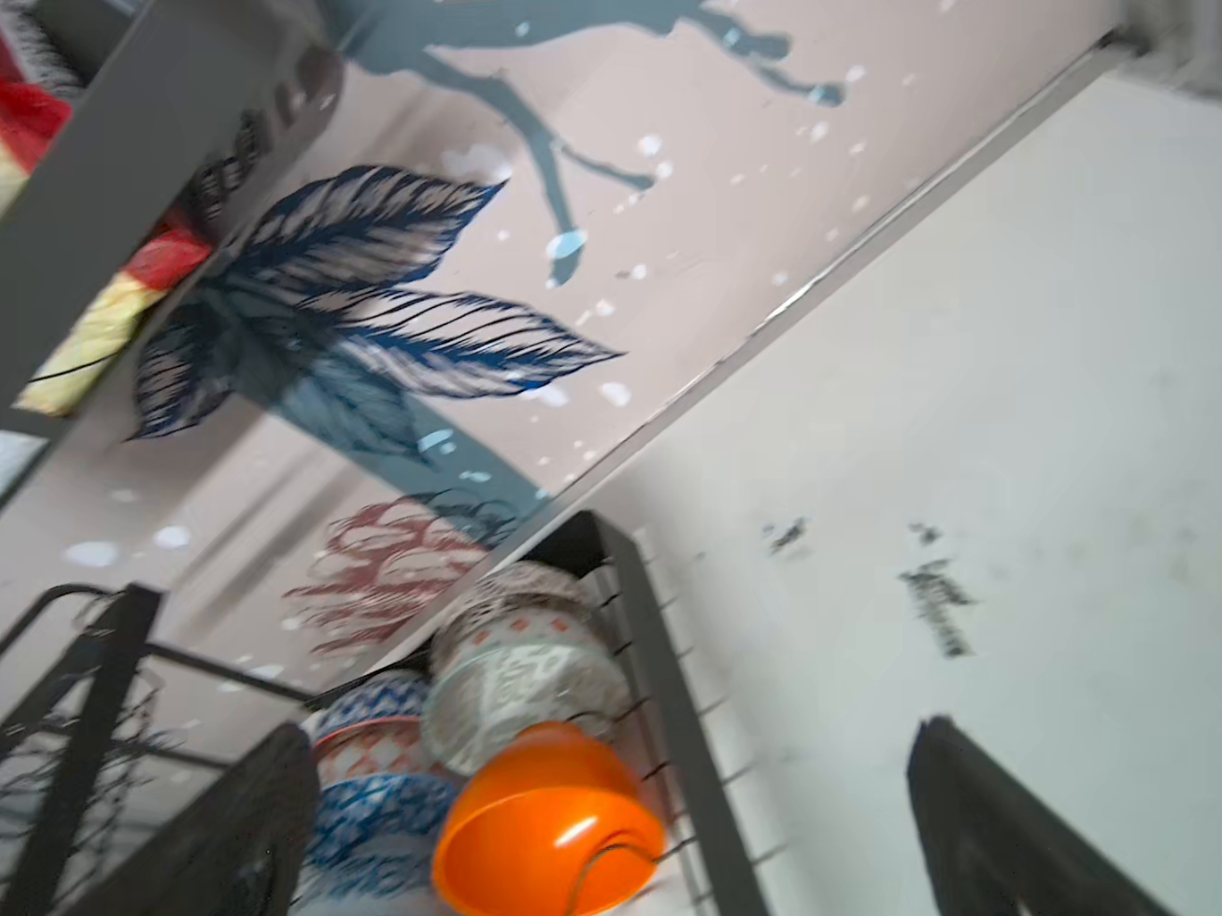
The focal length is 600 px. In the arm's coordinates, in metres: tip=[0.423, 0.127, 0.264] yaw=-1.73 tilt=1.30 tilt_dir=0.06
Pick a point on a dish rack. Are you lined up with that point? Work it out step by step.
Dish rack: pixel (30, 867)
Going straight down, the gripper lands at: (985, 907)
Error right in the image ≈ -0.286 m
Error up in the image ≈ 0.012 m
Image right, in the arm's axes = (cos(yaw), sin(yaw)) = (cos(-1.73), sin(-1.73)) = (-0.159, -0.987)
Image up, in the arm's axes = (-sin(yaw), cos(yaw)) = (0.987, -0.159)
Move = error right * image right + error up * image up = -0.286 * (-0.159, -0.987) + 0.012 * (0.987, -0.159) = (0.057, 0.280) m
New position = tip + move = (0.423, 0.127) + (0.057, 0.280) = (0.480, 0.407) m
Distance to move = sqrt(0.057^2 + 0.280^2) = 0.286 m
Lined up (within 0.02 m)? 0.286 >= 0.02, so no
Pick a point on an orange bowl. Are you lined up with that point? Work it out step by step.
Orange bowl: pixel (572, 822)
Going straight down, the gripper lands at: (985, 907)
Error right in the image ≈ -0.181 m
Error up in the image ≈ 0.042 m
Image right, in the arm's axes = (cos(yaw), sin(yaw)) = (cos(-1.73), sin(-1.73)) = (-0.159, -0.987)
Image up, in the arm's axes = (-sin(yaw), cos(yaw)) = (0.987, -0.159)
Move = error right * image right + error up * image up = -0.181 * (-0.159, -0.987) + 0.042 * (0.987, -0.159) = (0.070, 0.172) m
New position = tip + move = (0.423, 0.127) + (0.070, 0.172) = (0.493, 0.299) m
Distance to move = sqrt(0.070^2 + 0.172^2) = 0.186 m
Lined up (within 0.02 m)? 0.186 >= 0.02, so no
